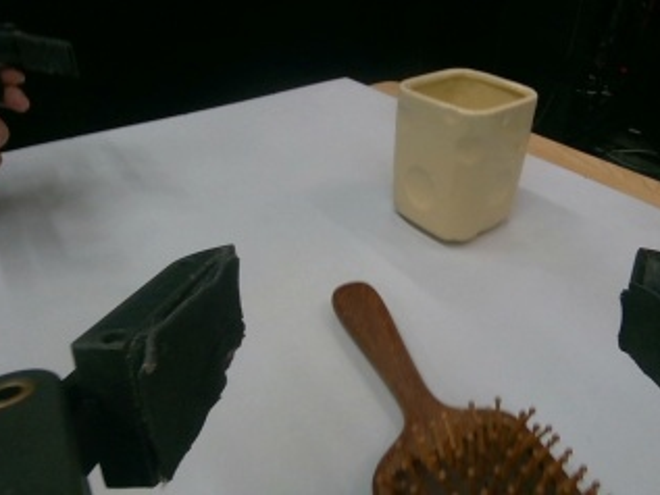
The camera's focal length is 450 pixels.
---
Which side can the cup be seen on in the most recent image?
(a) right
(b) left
a
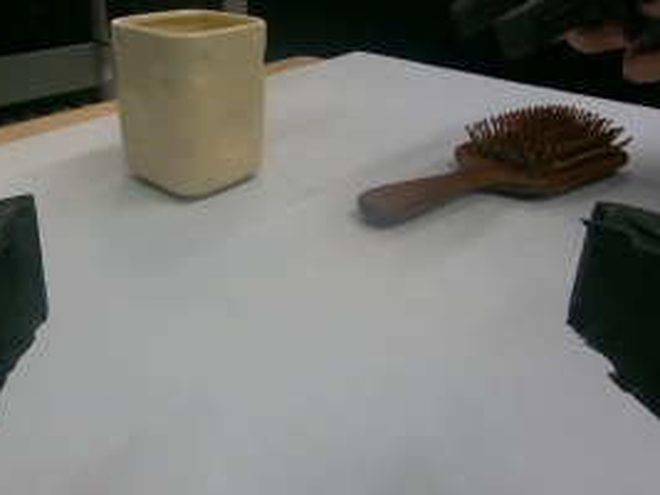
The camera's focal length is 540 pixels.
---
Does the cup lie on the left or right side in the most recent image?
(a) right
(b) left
b
